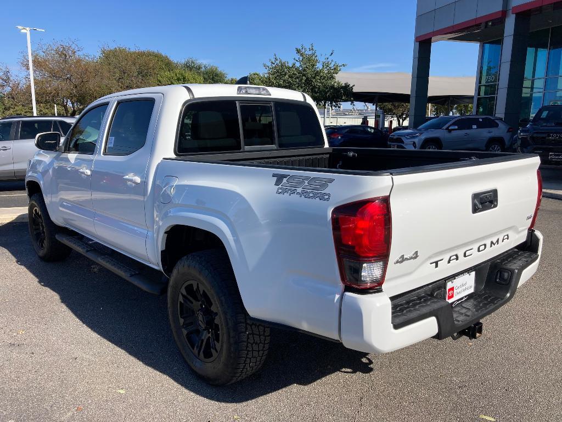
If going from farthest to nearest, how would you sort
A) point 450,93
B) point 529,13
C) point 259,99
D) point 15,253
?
point 450,93 → point 529,13 → point 15,253 → point 259,99

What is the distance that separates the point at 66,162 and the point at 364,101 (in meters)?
42.4

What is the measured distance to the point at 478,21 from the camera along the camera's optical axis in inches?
719

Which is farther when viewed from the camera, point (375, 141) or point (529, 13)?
point (375, 141)

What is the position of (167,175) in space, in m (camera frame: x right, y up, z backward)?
(-0.81, 0.25, -3.18)

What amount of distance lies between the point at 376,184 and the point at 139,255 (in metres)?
2.26

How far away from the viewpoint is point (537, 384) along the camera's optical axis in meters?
2.93

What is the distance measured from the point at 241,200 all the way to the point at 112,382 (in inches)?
62.2

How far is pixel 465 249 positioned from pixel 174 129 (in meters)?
2.22

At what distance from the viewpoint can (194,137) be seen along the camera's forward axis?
359cm

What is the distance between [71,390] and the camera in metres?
2.92

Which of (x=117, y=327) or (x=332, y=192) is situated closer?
(x=332, y=192)

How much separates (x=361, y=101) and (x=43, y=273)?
136 ft

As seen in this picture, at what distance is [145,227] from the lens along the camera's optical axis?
345 centimetres

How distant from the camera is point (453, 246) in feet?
8.29

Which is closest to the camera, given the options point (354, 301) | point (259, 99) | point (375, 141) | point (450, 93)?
point (354, 301)

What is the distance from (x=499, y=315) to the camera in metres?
4.02

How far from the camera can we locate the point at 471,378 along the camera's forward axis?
3.03m

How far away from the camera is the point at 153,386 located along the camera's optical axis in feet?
9.77

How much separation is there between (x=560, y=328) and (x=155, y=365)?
3.27 m

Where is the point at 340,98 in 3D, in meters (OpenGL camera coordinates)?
(4.39, 8.31, -33.19)

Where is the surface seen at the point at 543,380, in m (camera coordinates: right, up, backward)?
(1.74, -1.12, -2.98)

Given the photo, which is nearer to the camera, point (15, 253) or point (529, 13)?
point (15, 253)
